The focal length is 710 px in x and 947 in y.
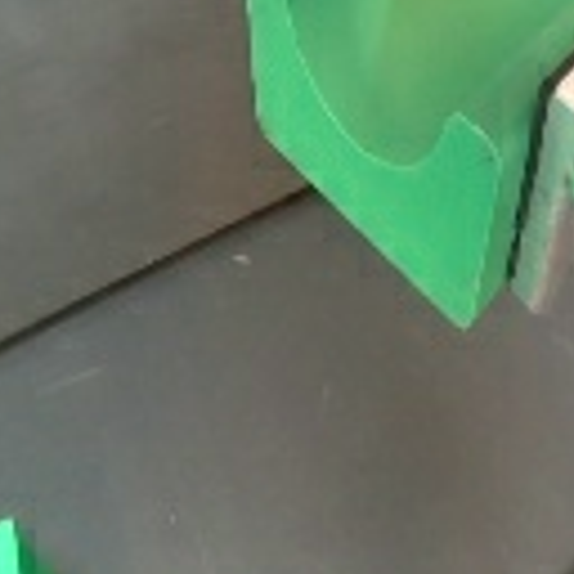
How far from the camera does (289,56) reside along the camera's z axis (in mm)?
138

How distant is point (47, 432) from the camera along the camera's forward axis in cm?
34.5

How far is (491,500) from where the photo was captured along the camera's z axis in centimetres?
31.7

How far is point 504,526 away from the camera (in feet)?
1.020

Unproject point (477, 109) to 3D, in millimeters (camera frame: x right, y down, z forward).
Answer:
(30, -21, 108)

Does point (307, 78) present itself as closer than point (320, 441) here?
Yes

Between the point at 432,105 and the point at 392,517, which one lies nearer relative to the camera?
the point at 432,105

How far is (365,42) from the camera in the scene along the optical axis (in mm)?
139

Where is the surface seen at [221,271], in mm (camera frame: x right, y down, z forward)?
(-33, -6, 381)

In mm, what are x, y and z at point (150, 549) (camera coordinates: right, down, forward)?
(-59, 86, 318)

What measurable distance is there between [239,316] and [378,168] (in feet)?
0.800

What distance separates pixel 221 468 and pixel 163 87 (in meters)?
0.146

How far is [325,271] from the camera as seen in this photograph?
14.87 inches

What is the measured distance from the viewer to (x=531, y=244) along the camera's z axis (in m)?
0.110

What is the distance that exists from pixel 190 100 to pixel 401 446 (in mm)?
169

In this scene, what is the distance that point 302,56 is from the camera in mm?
135

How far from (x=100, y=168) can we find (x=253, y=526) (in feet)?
0.498

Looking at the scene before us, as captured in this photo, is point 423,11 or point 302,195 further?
point 302,195

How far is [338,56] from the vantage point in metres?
0.137

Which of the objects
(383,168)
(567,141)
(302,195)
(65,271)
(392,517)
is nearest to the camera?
(567,141)

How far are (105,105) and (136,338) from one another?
8.8cm

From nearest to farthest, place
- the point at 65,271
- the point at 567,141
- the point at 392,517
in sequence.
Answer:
1. the point at 567,141
2. the point at 392,517
3. the point at 65,271

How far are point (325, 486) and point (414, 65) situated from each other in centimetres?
21.4
